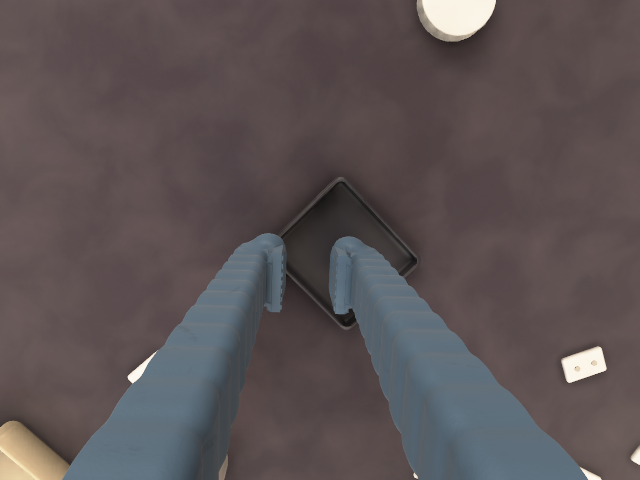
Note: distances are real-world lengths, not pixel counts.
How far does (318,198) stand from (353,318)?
0.097m

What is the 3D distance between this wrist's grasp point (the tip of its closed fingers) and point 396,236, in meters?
0.073

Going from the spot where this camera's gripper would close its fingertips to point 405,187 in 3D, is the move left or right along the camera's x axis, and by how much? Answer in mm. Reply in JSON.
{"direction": "right", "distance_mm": 73}

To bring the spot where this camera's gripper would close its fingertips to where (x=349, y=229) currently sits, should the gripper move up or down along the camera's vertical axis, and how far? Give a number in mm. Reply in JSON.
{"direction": "up", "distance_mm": 30}

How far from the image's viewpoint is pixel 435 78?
0.322 meters

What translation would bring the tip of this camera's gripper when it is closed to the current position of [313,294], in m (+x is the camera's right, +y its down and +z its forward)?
(0.003, 0.019, 0.028)

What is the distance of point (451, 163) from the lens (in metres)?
0.332

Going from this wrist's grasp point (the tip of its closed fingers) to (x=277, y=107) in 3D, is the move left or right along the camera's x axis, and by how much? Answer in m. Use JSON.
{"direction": "left", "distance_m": 0.023}

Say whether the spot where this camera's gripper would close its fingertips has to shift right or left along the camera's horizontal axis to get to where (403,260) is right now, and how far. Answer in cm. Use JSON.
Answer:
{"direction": "right", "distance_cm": 7.3}

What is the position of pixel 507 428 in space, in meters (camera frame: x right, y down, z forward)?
(0.041, 0.041, 0.097)

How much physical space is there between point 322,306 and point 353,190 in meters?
0.089

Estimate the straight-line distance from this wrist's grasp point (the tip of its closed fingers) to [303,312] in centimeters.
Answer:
5.5

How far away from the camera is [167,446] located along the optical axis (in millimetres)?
84

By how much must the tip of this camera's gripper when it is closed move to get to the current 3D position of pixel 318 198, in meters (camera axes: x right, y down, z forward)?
(0.007, -0.052, 0.015)

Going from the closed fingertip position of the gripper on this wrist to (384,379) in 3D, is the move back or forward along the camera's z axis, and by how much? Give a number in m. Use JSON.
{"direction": "back", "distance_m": 0.138}

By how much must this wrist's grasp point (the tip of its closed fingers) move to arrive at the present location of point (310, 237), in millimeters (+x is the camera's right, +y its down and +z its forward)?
(1, -24, 30)

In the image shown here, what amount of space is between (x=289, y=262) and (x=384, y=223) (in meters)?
0.077

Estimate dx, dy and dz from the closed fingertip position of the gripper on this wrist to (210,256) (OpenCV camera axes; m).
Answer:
(-0.075, -0.009, 0.032)

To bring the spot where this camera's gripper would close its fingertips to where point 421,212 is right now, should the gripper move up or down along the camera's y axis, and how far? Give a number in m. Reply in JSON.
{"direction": "up", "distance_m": 0.043}

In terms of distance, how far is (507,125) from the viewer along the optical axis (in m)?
0.329
